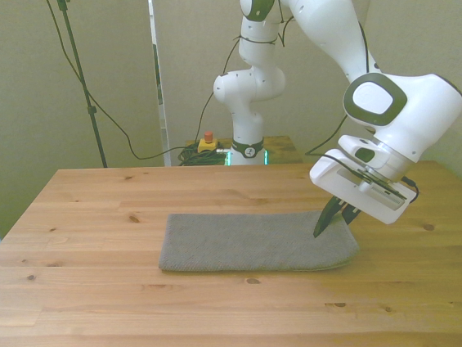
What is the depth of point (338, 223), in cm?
64.6
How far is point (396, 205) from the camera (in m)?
0.615
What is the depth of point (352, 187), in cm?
60.4
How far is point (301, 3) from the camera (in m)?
0.664
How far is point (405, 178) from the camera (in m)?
0.604
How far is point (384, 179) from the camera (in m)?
0.579
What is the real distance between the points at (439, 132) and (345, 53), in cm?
27.5
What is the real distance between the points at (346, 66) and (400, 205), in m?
0.322
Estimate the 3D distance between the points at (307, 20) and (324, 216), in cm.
40.4
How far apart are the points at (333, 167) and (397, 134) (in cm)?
11.5
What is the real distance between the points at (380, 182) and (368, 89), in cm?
16.8
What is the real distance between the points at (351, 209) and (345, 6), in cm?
40.1
